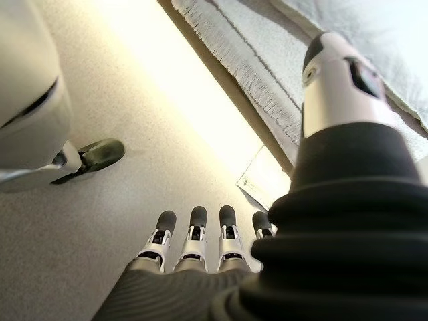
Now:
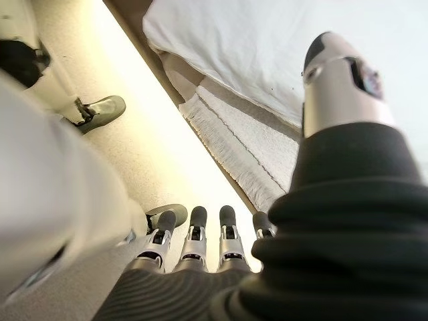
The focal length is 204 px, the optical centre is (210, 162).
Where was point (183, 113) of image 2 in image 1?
[177, 7]
